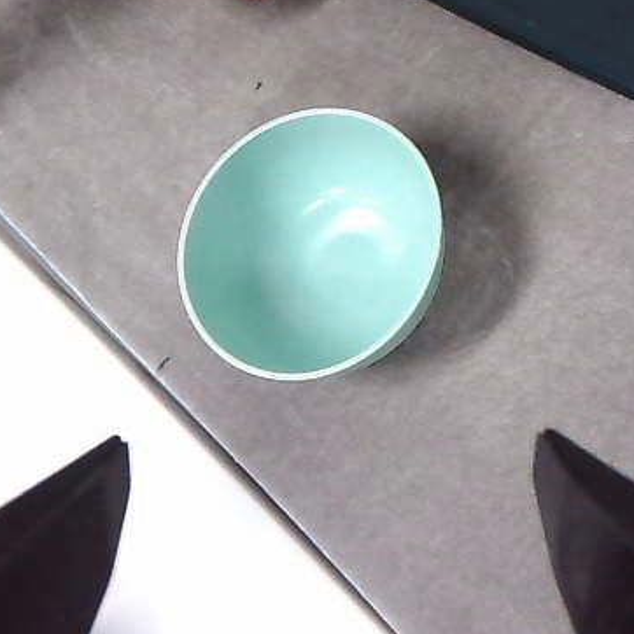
Sideways, where's the teal bowl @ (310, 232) compared to the fingertips? Answer in a sentence.
Answer: It's 1.0 centimetres left.
How far does the TCP still need to travel forward to reach the level of the teal bowl? Tell me briefly.
Answer: Looks like 26.0 centimetres.
